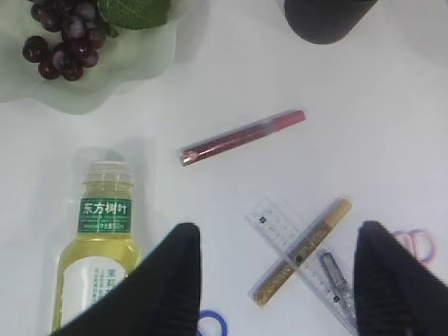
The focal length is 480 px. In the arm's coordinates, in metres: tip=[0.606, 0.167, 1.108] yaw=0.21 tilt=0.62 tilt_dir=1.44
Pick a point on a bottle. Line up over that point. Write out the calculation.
Bottle: at (98, 252)
Going straight down, the gripper lands at: (186, 239)
Offset right in the image ≈ -0.071 m
Offset up in the image ≈ -0.010 m
Image right, in the arm's axes = (cos(yaw), sin(yaw)) = (cos(0.21), sin(0.21)) = (0.978, 0.208)
Image up, in the arm's axes = (-sin(yaw), cos(yaw)) = (-0.208, 0.978)
Move = offset right · image right + offset up · image up = -0.071 · (0.978, 0.208) + (-0.010) · (-0.208, 0.978) = (-0.067, -0.025) m
Target = tip + move = (0.606, 0.167) + (-0.067, -0.025) = (0.539, 0.142) m
Distance to move = √((-0.067)² + (-0.025)²) = 0.072 m
Already lined up (within 0.02 m)? 0.072 ≥ 0.02, so no
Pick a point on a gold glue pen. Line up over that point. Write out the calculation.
Gold glue pen: at (333, 216)
Going straight down, the gripper lands at: (186, 239)
Offset right in the image ≈ 0.141 m
Offset up in the image ≈ 0.022 m
Image right, in the arm's axes = (cos(yaw), sin(yaw)) = (cos(0.21), sin(0.21)) = (0.978, 0.208)
Image up, in the arm's axes = (-sin(yaw), cos(yaw)) = (-0.208, 0.978)
Move = offset right · image right + offset up · image up = 0.141 · (0.978, 0.208) + 0.022 · (-0.208, 0.978) = (0.133, 0.051) m
Target = tip + move = (0.606, 0.167) + (0.133, 0.051) = (0.739, 0.218) m
Distance to move = √(0.133² + 0.051²) = 0.142 m
Already lined up (within 0.02 m)? 0.142 ≥ 0.02, so no
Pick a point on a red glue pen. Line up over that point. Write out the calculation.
Red glue pen: at (241, 135)
Going straight down, the gripper lands at: (186, 239)
Offset right in the image ≈ 0.048 m
Offset up in the image ≈ 0.098 m
Image right, in the arm's axes = (cos(yaw), sin(yaw)) = (cos(0.21), sin(0.21)) = (0.978, 0.208)
Image up, in the arm's axes = (-sin(yaw), cos(yaw)) = (-0.208, 0.978)
Move = offset right · image right + offset up · image up = 0.048 · (0.978, 0.208) + 0.098 · (-0.208, 0.978) = (0.027, 0.106) m
Target = tip + move = (0.606, 0.167) + (0.027, 0.106) = (0.633, 0.273) m
Distance to move = √(0.027² + 0.106²) = 0.109 m
Already lined up (within 0.02 m)? 0.109 ≥ 0.02, so no
